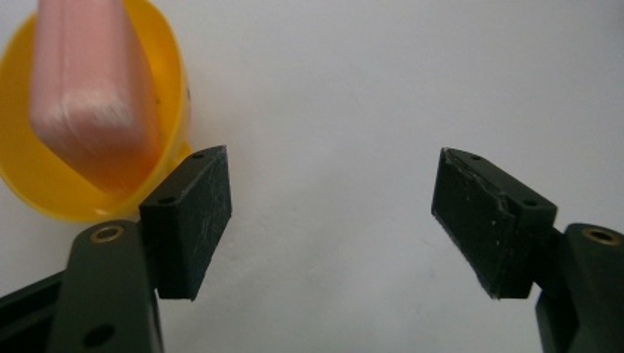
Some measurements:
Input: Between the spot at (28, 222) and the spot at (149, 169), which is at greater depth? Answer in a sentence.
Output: Between the spot at (28, 222) and the spot at (149, 169), the object deeper in the scene is the spot at (28, 222).
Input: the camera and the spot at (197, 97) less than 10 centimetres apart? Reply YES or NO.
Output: NO.
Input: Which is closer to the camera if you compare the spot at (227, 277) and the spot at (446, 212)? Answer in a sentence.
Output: Between the spot at (227, 277) and the spot at (446, 212), the one closer to the camera is the spot at (446, 212).
